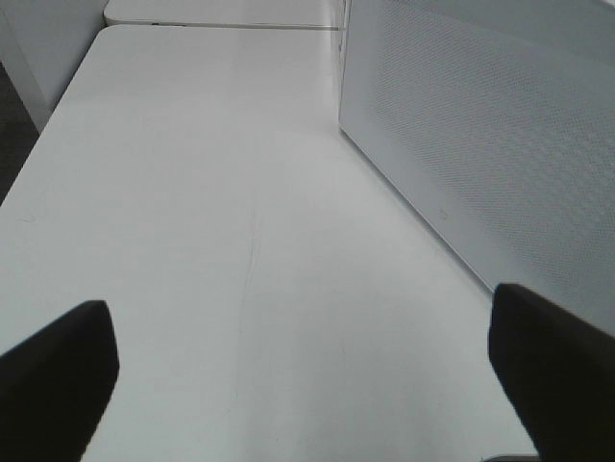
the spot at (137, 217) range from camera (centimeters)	47
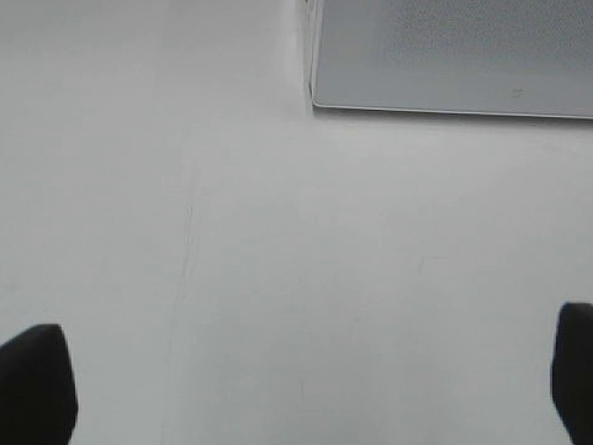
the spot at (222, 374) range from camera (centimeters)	39
